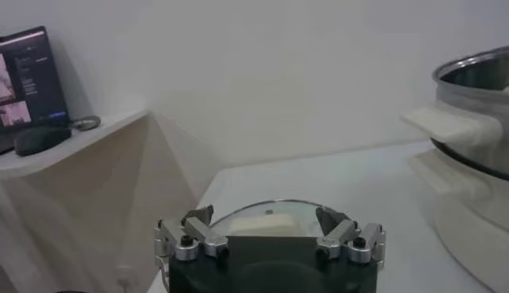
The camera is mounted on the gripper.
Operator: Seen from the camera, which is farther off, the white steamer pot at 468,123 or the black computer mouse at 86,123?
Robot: the black computer mouse
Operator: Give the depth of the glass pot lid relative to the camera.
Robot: 46.4 cm
